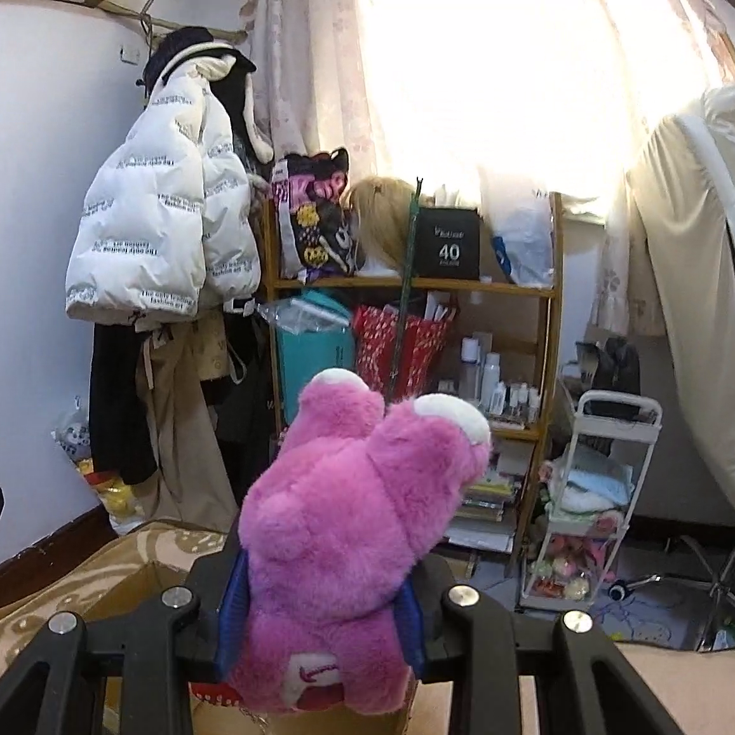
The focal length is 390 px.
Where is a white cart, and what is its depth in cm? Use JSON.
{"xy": [644, 428], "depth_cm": 54.7}
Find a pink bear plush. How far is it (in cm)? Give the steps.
Location: (361, 488)
Opposite edges: (241, 514), (408, 573)
Size in pixels = √((408 - 241)² + (573 - 514)²) = 177 px
Physical size ≈ 4.0 cm
Distance = focal length · physical size / size in pixels = 390 · 4.0 / 177 = 8.8 cm
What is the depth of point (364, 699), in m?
0.081
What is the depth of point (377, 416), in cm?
10.7
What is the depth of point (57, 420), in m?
1.002
